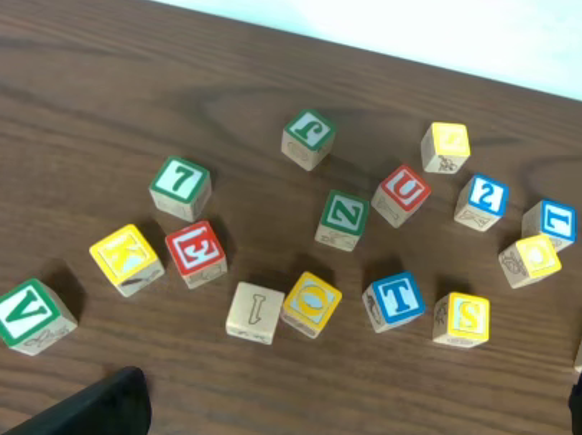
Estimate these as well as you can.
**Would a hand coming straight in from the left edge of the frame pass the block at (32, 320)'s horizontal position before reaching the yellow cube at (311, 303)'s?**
Yes

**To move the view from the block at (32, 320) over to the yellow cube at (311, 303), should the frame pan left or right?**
Right

